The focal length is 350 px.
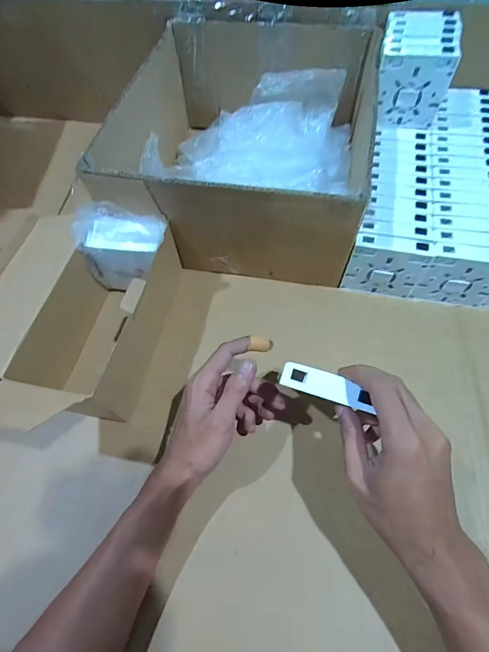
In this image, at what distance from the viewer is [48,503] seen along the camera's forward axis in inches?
14.00

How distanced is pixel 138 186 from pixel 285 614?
1.439ft

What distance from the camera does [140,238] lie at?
38.8cm

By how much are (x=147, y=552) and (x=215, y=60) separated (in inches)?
25.26

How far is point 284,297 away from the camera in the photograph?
1.572 feet

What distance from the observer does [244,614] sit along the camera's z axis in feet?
1.006

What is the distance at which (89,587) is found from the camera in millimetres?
264

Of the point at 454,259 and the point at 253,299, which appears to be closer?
the point at 454,259

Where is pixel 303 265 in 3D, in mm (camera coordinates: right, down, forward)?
(73, -76, 431)

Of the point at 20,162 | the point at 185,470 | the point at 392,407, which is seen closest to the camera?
the point at 392,407

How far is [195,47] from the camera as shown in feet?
1.682

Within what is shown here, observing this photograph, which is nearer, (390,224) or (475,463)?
(475,463)

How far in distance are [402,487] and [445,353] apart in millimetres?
233

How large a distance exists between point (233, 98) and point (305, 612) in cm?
68.6

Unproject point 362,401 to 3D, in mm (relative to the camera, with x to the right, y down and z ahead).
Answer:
(97, 62, 285)

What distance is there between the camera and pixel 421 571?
236mm

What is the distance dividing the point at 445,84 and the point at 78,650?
2.177ft

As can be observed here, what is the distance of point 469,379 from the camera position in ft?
1.304

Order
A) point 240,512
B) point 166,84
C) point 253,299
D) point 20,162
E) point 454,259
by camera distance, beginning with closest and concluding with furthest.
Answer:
point 240,512
point 454,259
point 253,299
point 166,84
point 20,162

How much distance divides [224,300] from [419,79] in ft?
1.179

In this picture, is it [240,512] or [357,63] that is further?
[357,63]

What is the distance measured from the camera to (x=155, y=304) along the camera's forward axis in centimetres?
44.9

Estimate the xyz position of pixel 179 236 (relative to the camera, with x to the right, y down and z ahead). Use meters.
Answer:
(-0.081, -0.111, 0.429)
